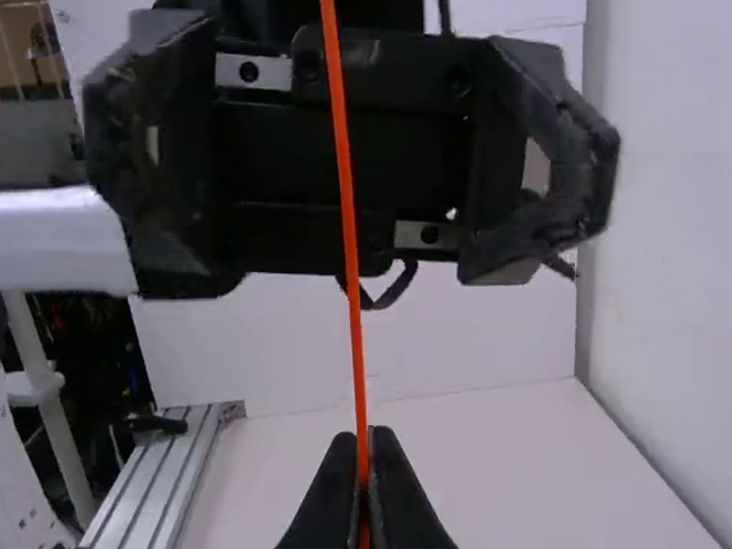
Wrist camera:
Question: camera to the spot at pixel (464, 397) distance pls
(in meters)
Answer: 0.916 m

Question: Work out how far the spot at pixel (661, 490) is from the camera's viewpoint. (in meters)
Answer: 0.672 m

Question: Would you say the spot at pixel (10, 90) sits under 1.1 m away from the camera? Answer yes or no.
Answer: No

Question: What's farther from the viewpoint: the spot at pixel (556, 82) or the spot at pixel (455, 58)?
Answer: The spot at pixel (455, 58)

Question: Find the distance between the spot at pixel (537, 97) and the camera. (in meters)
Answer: 0.097 m

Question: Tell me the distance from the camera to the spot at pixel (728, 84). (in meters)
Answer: 0.529 m

